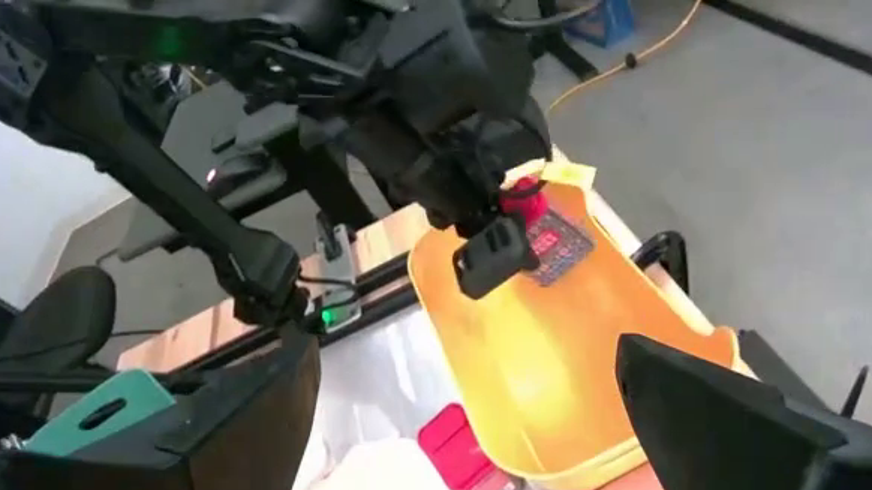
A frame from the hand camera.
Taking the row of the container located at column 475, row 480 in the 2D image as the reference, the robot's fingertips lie above it.
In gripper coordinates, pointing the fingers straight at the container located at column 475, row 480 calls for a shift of 27 millimetres right and 227 millimetres down.
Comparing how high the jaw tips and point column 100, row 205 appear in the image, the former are lower.
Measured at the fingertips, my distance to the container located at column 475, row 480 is 302 millimetres.
